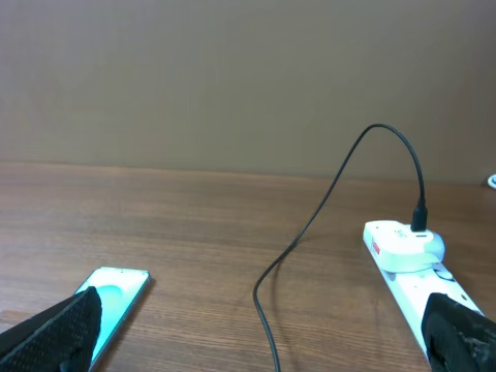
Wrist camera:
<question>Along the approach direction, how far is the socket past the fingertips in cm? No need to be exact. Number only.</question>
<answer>19</answer>
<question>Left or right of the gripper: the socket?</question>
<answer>right</answer>
